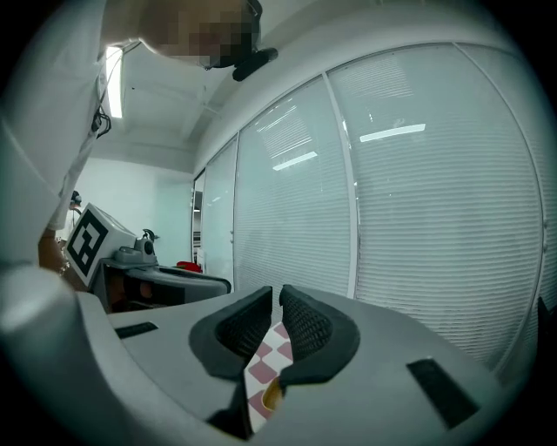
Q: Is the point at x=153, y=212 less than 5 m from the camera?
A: Yes.
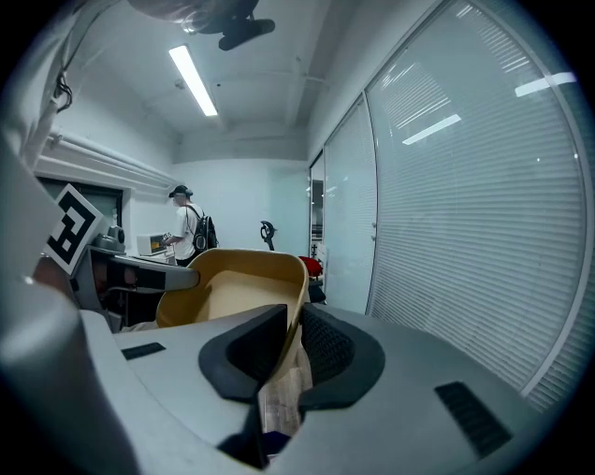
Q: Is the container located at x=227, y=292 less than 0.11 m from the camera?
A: No.
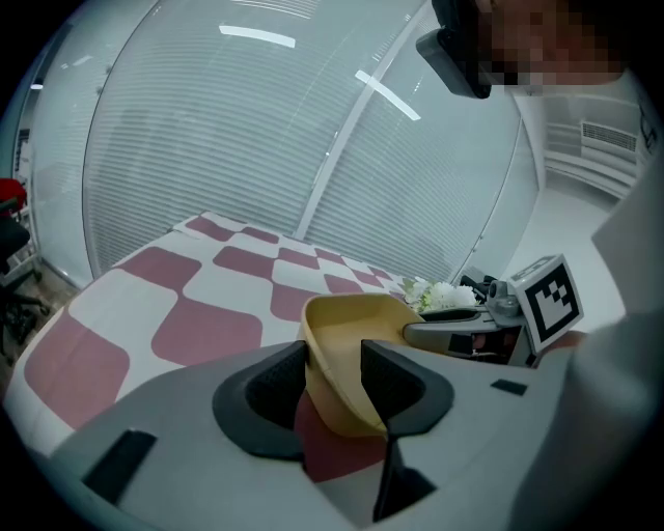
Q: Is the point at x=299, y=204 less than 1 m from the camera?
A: Yes.
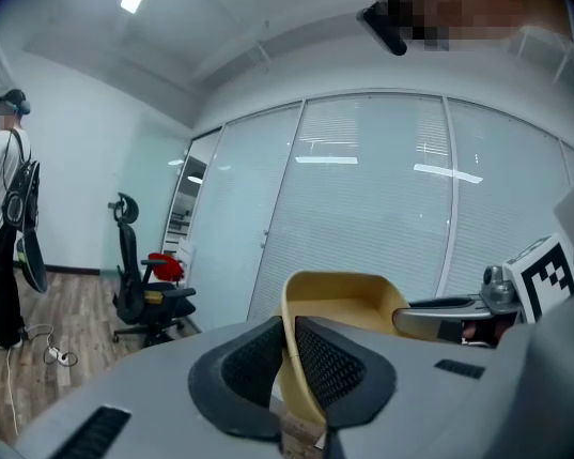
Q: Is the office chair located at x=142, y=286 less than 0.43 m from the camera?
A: No.
